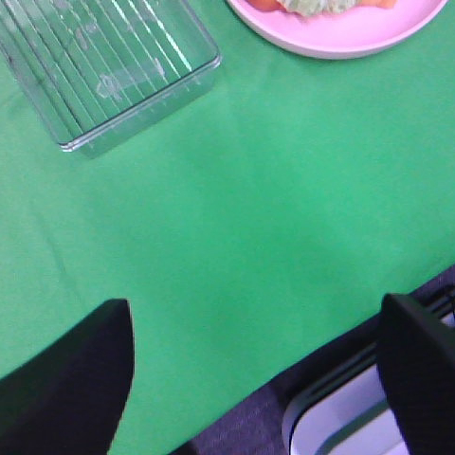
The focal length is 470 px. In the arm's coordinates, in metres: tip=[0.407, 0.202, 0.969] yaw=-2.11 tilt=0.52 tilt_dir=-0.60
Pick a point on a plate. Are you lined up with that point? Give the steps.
Plate: at (360, 32)
Where the gripper would land: (235, 297)
Gap right in the picture ≈ 0.099 m
Gap up in the picture ≈ 0.219 m
Picture right, in the arm's axes = (cos(yaw), sin(yaw)) = (cos(-2.11), sin(-2.11)) = (-0.513, -0.858)
Picture up, in the arm's axes = (-sin(yaw), cos(yaw)) = (0.858, -0.513)
Move = gap right * picture right + gap up * picture up = 0.099 * (-0.513, -0.858) + 0.219 * (0.858, -0.513) = (0.137, -0.197) m
New position = tip + move = (0.407, 0.202) + (0.137, -0.197) = (0.544, 0.005) m
Distance to move = sqrt(0.137^2 + (-0.197)^2) = 0.240 m
Lined up (within 0.02 m)? 0.240 >= 0.02, so no
